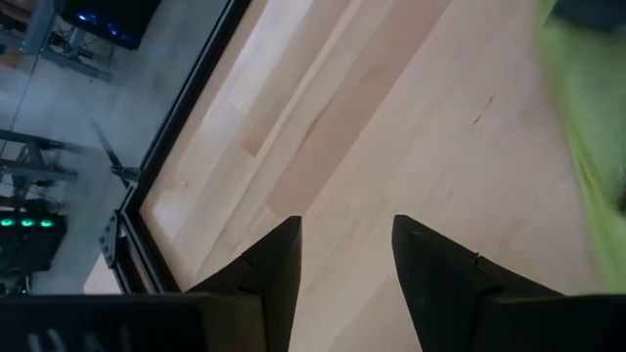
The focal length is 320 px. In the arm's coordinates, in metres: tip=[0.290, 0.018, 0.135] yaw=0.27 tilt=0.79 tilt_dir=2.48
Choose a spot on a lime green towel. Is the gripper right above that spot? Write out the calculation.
Lime green towel: at (583, 54)
Where the gripper would land: (434, 248)
Gap right in the image ~ 0.104 m
Gap up in the image ~ 0.117 m
Image right, in the arm's axes = (cos(yaw), sin(yaw)) = (cos(0.27), sin(0.27)) = (0.964, 0.267)
Image up, in the arm's axes = (-sin(yaw), cos(yaw)) = (-0.267, 0.964)
Move = gap right * image right + gap up * image up = 0.104 * (0.964, 0.267) + 0.117 * (-0.267, 0.964) = (0.069, 0.141) m
Goal = tip + move = (0.290, 0.018) + (0.069, 0.141) = (0.359, 0.159) m
Length of the move = sqrt(0.069**2 + 0.141**2) = 0.157 m
Lined up (within 0.02 m)? 0.157 >= 0.02, so no
